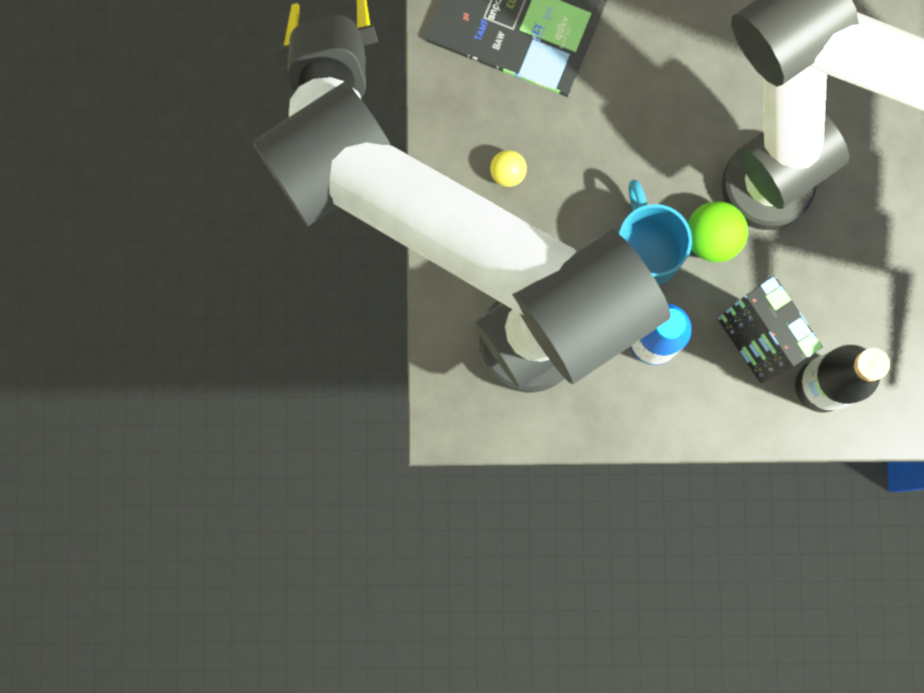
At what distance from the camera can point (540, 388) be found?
5.978 feet

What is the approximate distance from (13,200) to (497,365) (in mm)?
1313

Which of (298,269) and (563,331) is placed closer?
(563,331)

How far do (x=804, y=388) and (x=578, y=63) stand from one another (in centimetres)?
44.0

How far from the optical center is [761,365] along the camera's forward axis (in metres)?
1.797

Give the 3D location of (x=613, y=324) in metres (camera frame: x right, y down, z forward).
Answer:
(0.115, -0.016, 1.278)

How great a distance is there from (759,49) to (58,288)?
5.367 feet

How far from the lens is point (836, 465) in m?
2.788

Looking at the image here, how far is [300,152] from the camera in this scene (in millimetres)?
1367

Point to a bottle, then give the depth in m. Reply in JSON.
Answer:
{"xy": [840, 377], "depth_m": 1.689}

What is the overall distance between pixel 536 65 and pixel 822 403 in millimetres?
491

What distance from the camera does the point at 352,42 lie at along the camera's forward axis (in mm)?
1505

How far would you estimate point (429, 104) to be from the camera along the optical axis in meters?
1.891

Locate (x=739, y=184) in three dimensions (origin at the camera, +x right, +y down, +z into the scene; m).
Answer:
(0.305, -0.178, 1.846)

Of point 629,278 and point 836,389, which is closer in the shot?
point 629,278

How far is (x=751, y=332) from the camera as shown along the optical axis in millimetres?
1753

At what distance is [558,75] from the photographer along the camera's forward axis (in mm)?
1884

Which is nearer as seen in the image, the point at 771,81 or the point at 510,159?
the point at 771,81

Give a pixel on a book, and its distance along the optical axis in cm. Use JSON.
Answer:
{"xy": [521, 37], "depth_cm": 188.9}
